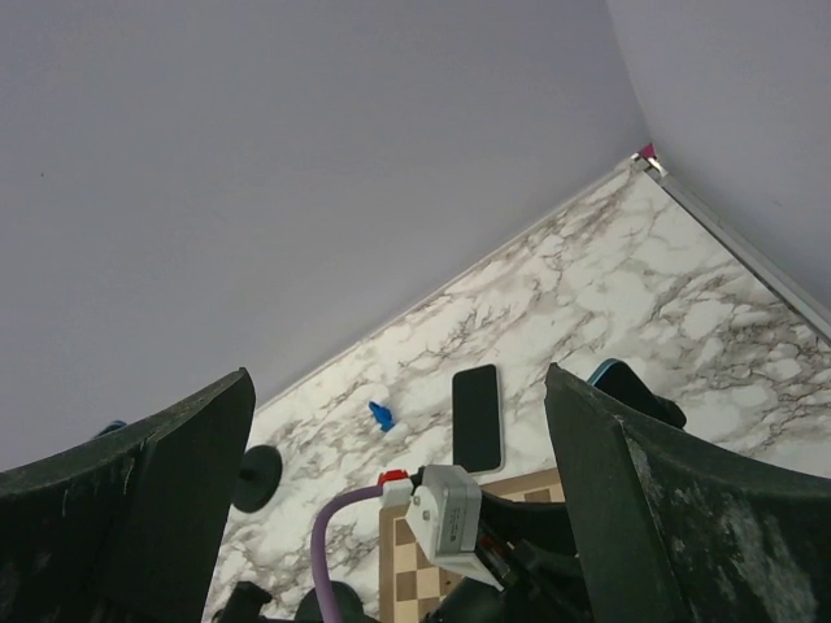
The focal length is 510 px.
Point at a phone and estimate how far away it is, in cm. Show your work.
Position in the image: (477, 414)
Edge pixels: (474, 369), (479, 473)
Span in the image = sqrt((479 - 474)^2 + (473 - 369)^2) = 104 px
True span: about 14.2 cm
Depth = focal length * true span / span in the image = 510 * 14.2 / 104 = 69.6 cm
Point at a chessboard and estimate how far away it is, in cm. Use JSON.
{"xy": [413, 587], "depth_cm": 59.1}
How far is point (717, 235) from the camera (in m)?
0.627
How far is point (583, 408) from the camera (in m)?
0.111
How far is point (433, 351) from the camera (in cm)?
78.5
